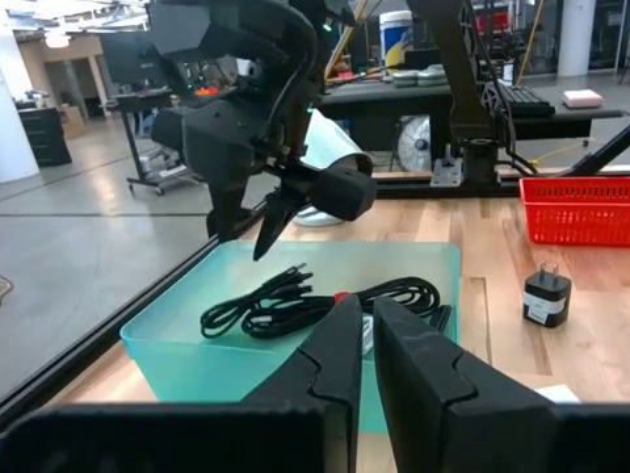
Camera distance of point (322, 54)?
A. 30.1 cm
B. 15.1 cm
A

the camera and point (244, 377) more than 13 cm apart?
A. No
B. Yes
B

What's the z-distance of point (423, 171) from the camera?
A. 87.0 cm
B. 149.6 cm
A

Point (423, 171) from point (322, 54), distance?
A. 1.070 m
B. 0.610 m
B

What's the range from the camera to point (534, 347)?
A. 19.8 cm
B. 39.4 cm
B

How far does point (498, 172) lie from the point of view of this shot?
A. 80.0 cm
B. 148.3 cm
A

